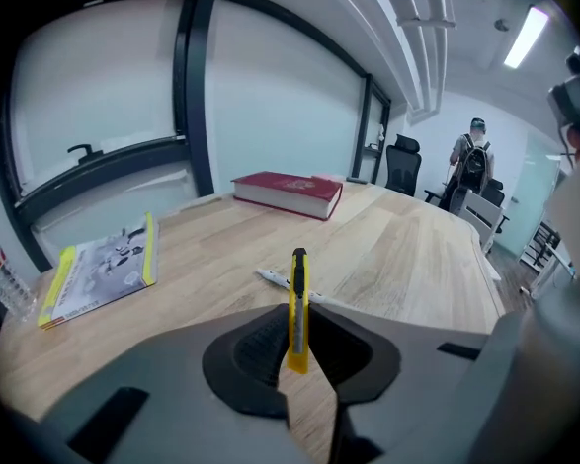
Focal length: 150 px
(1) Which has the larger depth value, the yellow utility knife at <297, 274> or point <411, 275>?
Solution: Point <411, 275>
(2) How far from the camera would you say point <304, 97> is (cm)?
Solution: ~85.3 centimetres
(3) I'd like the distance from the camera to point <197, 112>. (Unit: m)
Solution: ~0.456 metres
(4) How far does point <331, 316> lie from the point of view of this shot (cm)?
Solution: ~8.1 centimetres
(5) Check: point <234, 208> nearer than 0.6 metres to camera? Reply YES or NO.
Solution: YES
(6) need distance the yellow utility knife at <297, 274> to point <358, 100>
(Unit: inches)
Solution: ~79.3 inches
